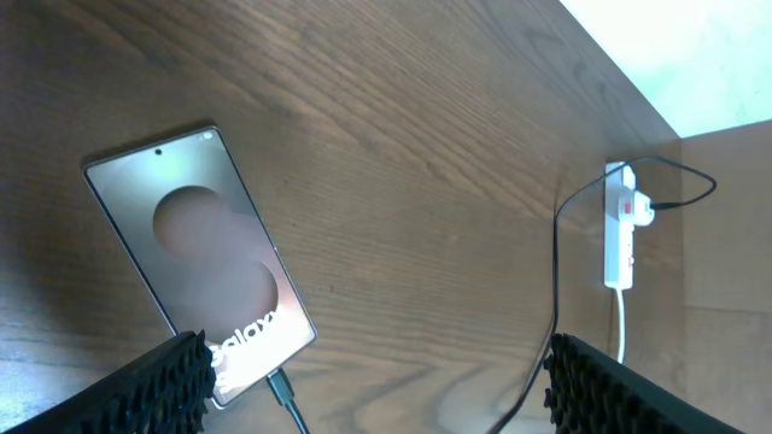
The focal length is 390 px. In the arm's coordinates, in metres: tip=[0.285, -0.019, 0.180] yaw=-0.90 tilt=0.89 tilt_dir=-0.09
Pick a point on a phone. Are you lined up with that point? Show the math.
Phone: at (167, 187)
Where the gripper would land, going straight down: (189, 304)
Gap right in the image ≈ -0.019 m
Gap up in the image ≈ 0.068 m
Image right, in the arm's axes = (cos(yaw), sin(yaw)) = (cos(-0.90), sin(-0.90)) = (0.622, -0.783)
Image up, in the arm's axes = (-sin(yaw), cos(yaw)) = (0.783, 0.622)
Move = gap right × image right + gap up × image up = -0.019 × (0.622, -0.783) + 0.068 × (0.783, 0.622) = (0.041, 0.057) m
New position = tip + move = (0.285, -0.019) + (0.041, 0.057) = (0.326, 0.038) m
Length of the move = √(0.041² + 0.057²) = 0.070 m
Lined up (within 0.02 m)? 0.070 ≥ 0.02, so no
